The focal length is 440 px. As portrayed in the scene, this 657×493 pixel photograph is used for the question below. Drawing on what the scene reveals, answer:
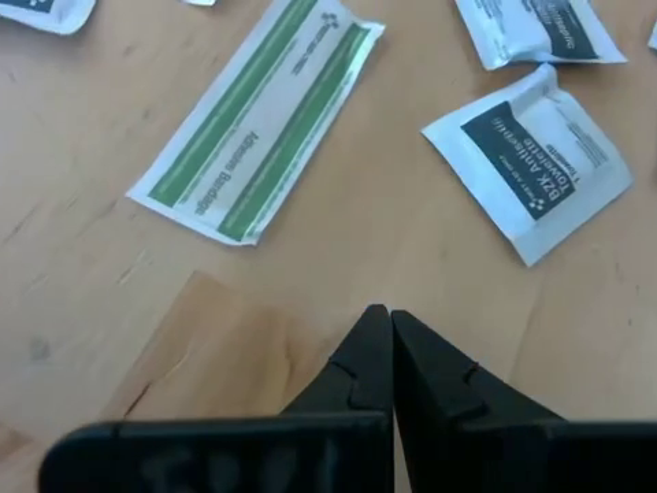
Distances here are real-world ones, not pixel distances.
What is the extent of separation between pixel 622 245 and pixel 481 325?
5.7cm

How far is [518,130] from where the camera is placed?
0.458 ft

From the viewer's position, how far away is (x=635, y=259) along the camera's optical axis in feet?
0.438

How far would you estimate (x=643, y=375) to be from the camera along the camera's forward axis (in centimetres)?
12.2

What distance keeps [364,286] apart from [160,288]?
5.1cm

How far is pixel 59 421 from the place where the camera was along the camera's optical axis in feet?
0.326

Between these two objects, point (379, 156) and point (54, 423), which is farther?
point (379, 156)

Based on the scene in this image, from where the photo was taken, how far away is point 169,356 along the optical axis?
0.349ft

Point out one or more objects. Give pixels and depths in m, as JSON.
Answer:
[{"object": "strip", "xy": [260, 117], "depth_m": 0.128}, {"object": "square packet", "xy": [535, 156], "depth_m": 0.137}]

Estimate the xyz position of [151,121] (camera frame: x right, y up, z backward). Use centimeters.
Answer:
(-4.8, 3.4, -12.3)

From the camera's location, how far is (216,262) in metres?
0.114

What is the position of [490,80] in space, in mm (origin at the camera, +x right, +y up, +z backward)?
(54, 56, -146)

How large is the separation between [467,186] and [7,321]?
0.123 meters

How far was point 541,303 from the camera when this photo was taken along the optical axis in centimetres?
12.4

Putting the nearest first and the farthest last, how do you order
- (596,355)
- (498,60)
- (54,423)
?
(54,423), (596,355), (498,60)

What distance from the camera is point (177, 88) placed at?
0.127 metres

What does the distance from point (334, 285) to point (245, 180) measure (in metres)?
0.037
